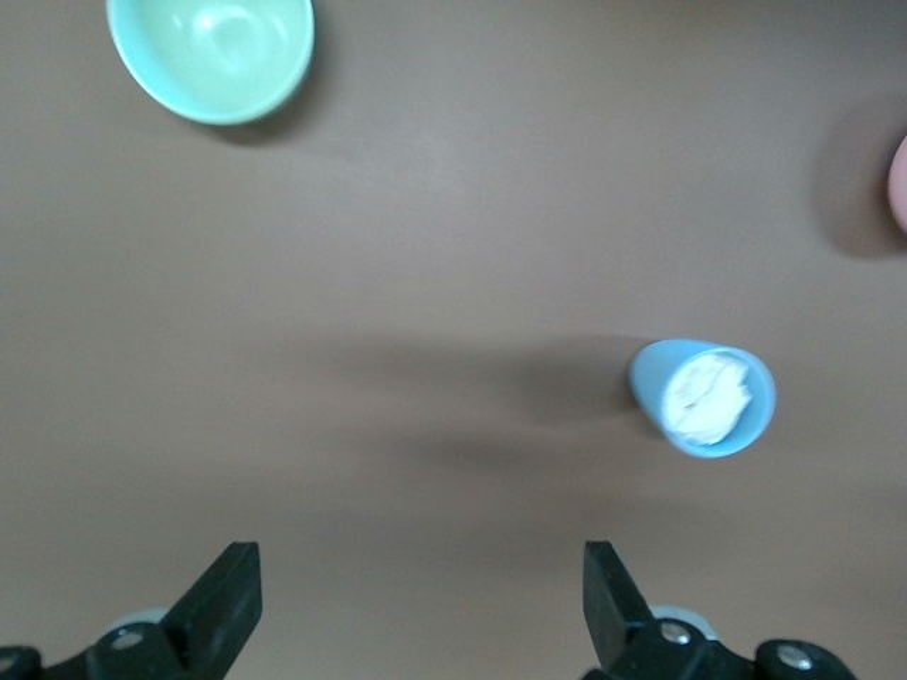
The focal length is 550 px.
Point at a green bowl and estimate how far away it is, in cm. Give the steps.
Pixel: (221, 63)
Endpoints: (125, 62), (308, 62)
Size in the image = 308 - 125 = 183 px
Real size ≈ 12.5 cm
Depth = focal length · real size / size in the image = 550 · 12.5 / 183 = 37.6 cm
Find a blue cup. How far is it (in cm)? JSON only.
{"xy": [654, 367], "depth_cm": 42.2}
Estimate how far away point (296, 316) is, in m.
0.464
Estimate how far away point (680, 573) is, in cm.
51.8
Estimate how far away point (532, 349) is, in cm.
47.6
